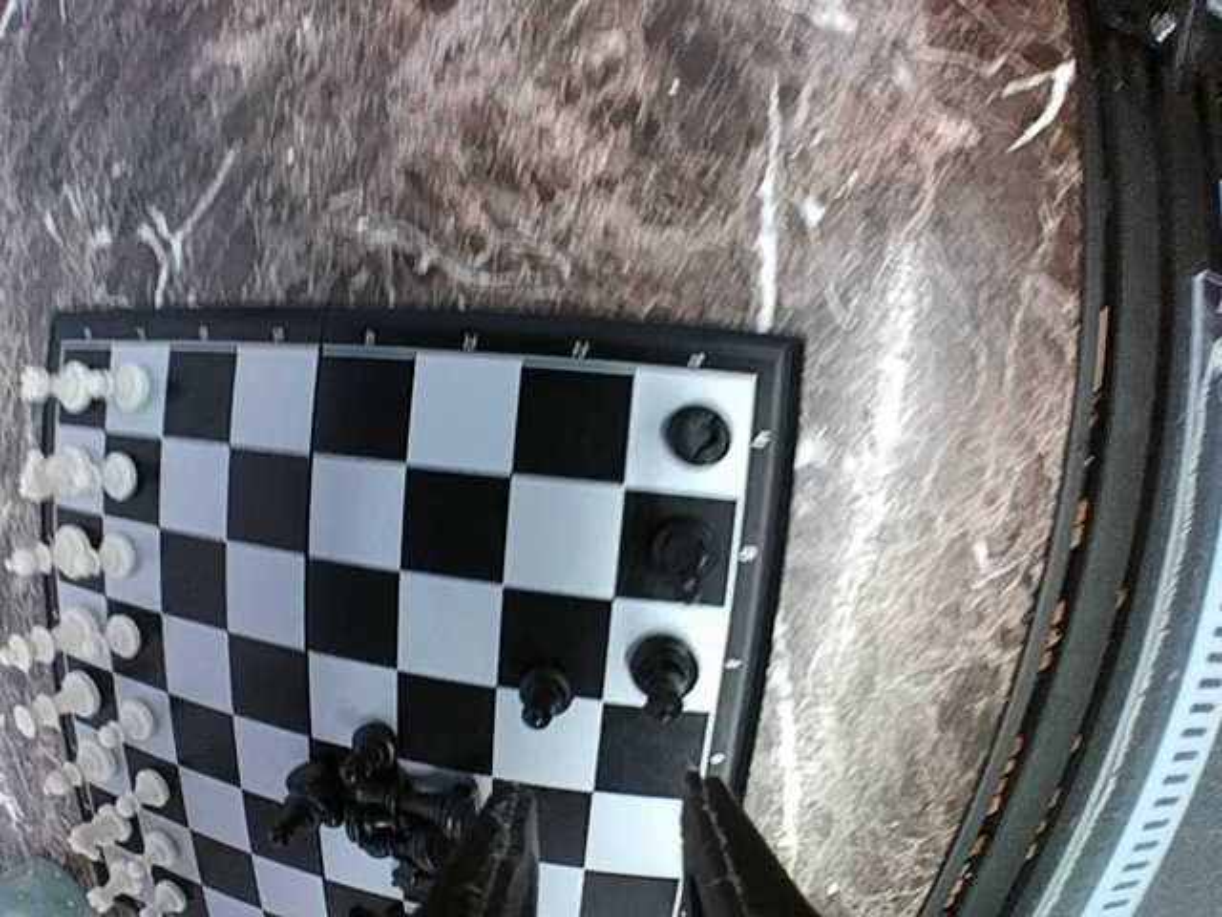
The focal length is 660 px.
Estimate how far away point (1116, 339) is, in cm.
17.7
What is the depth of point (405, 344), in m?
0.184
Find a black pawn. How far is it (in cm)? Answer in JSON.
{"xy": [663, 667], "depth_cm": 17.0}
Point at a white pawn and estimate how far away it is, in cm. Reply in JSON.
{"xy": [149, 793], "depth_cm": 19.4}
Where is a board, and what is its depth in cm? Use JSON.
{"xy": [392, 511], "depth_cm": 18.6}
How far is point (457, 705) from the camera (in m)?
0.186
